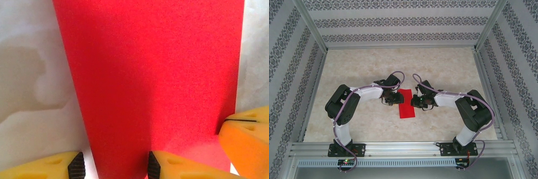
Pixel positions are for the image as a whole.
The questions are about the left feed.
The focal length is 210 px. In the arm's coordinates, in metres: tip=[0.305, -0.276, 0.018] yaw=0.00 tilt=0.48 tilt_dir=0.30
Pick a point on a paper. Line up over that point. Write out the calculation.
Paper: pixel (160, 32)
Going straight down, the gripper lands at: (112, 156)
Error right in the image ≈ 0.021 m
Error up in the image ≈ 0.054 m
Image right, in the arm's axes = (cos(yaw), sin(yaw)) = (cos(0.00), sin(0.00)) = (1.000, 0.000)
Image up, in the arm's axes = (-sin(yaw), cos(yaw)) = (0.000, 1.000)
Move = error right × image right + error up × image up = 0.021 × (1.000, 0.000) + 0.054 × (0.000, 1.000) = (0.021, 0.054) m
Target = tip + move = (0.305, -0.276) + (0.021, 0.054) = (0.326, -0.222) m
Length of the move = √(0.021² + 0.054²) = 0.058 m
Lined up before the move (within 0.02 m)? 0.058 ≥ 0.02, so no
